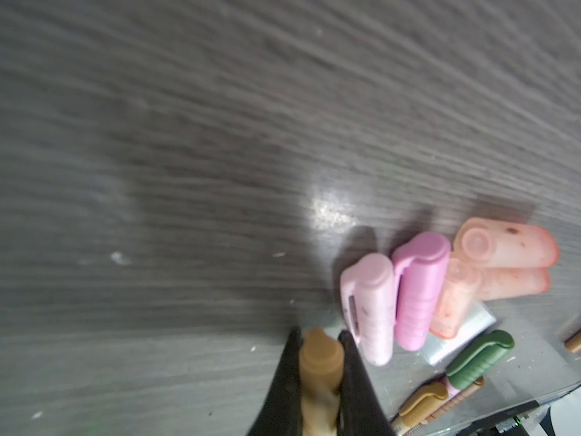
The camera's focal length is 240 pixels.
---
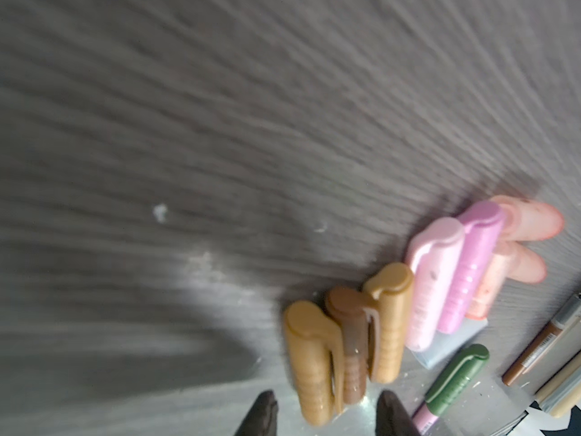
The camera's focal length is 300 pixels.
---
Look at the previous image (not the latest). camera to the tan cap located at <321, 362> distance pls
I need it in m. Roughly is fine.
0.07 metres from the camera.

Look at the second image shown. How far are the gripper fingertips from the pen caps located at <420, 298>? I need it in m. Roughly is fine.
The pen caps located at <420, 298> is 0.05 metres away.

